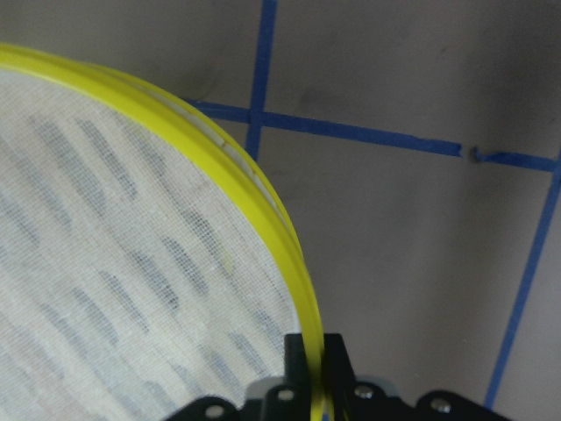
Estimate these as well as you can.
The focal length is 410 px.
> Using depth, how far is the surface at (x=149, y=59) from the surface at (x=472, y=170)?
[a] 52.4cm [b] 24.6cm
[b]
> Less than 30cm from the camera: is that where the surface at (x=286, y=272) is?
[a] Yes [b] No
[a]
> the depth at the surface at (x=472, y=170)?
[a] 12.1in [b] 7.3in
[a]
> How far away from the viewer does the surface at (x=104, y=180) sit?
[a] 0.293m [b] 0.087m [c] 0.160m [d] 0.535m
[c]
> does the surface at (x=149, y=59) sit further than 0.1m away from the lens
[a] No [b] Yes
[b]
